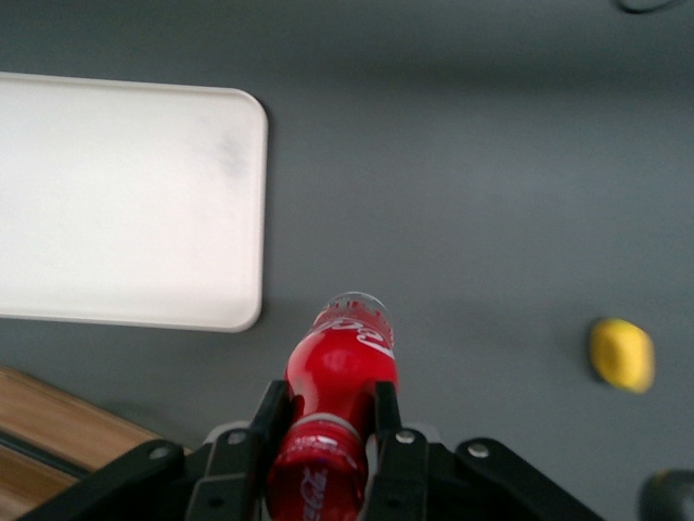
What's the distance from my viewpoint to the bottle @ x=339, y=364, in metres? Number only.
0.162
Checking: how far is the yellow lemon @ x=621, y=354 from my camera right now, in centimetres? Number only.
46.5
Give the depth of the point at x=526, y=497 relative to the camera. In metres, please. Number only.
0.084
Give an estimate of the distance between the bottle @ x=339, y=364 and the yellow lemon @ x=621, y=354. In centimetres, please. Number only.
43.7
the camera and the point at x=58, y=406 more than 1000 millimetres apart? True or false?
false
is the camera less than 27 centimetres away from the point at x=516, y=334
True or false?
false
